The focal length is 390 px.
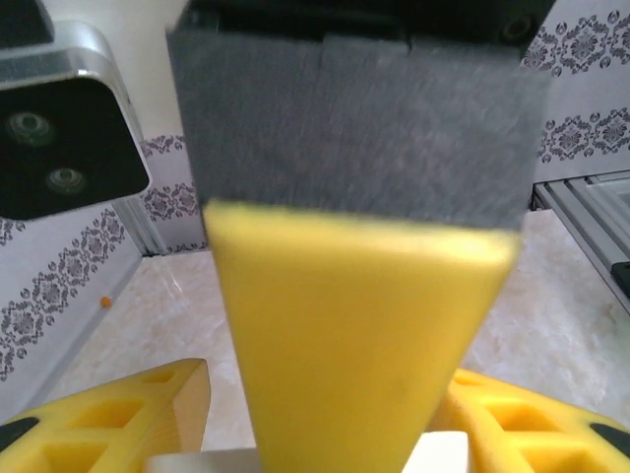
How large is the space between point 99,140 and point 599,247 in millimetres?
586

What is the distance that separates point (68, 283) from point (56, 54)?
645mm

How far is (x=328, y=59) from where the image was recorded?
41mm

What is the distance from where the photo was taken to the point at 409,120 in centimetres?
4.2

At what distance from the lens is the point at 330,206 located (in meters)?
0.044

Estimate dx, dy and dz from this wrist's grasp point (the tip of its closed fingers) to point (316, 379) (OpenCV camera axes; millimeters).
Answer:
(0, -17, -46)

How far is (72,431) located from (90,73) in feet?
0.234

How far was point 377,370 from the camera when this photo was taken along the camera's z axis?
0.153 feet

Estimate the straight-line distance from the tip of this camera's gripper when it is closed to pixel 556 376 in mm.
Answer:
379

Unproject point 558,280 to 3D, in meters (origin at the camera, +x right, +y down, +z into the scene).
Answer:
(0.303, 0.049, 0.464)

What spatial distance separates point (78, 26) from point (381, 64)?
0.253 feet

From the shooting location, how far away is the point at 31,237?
0.569 metres

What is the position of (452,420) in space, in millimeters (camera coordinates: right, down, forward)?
(24, 30, 64)

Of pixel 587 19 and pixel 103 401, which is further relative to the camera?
pixel 587 19

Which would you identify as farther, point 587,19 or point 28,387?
point 28,387

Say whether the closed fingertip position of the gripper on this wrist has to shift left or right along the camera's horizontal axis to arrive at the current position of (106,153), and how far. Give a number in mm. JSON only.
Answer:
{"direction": "left", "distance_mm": 53}

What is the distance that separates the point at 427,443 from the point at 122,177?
9.9 cm

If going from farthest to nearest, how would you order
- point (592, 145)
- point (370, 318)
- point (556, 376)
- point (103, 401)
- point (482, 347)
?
point (592, 145), point (482, 347), point (556, 376), point (103, 401), point (370, 318)

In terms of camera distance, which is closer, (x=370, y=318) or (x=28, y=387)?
(x=370, y=318)

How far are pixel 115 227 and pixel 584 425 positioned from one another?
2.609ft

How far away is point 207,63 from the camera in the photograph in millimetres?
42

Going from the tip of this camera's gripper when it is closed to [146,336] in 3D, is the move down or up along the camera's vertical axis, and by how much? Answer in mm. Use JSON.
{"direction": "down", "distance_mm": 106}

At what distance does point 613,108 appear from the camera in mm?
550

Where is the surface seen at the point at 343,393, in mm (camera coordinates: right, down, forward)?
(4, 19, 49)

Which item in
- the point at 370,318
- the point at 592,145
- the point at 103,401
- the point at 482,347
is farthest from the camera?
the point at 592,145

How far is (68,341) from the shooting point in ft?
1.982

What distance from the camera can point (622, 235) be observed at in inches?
19.82
